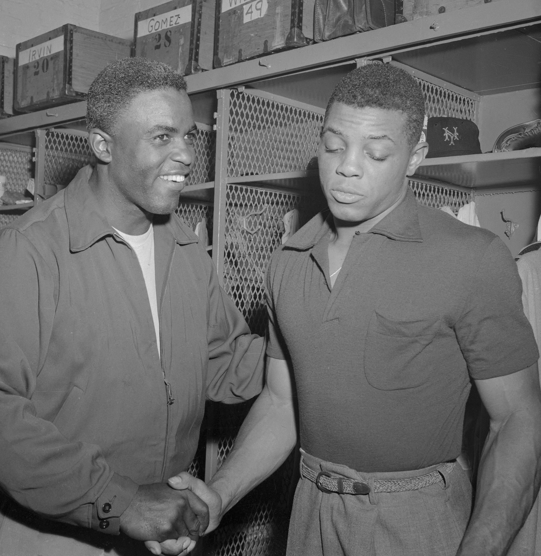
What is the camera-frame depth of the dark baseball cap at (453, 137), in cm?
240.4
